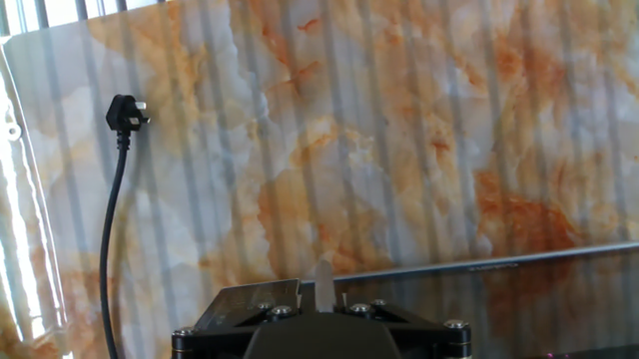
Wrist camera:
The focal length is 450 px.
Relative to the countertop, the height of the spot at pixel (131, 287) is 0.00 metres.
